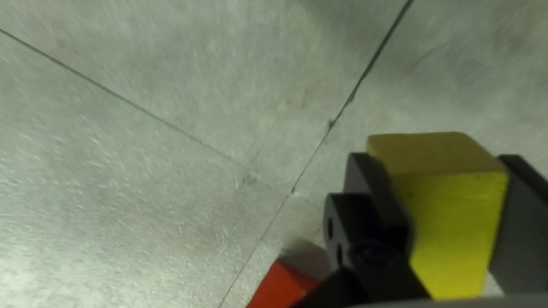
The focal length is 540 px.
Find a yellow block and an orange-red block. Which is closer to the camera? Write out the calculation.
Yellow block: pixel (448, 178), depth ≈ 14.5 cm
Orange-red block: pixel (287, 284), depth ≈ 27.0 cm
Compare the depths: 14.5 < 27.0
Closer: yellow block
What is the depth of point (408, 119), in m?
0.273
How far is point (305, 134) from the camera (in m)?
0.268
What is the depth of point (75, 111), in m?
0.251
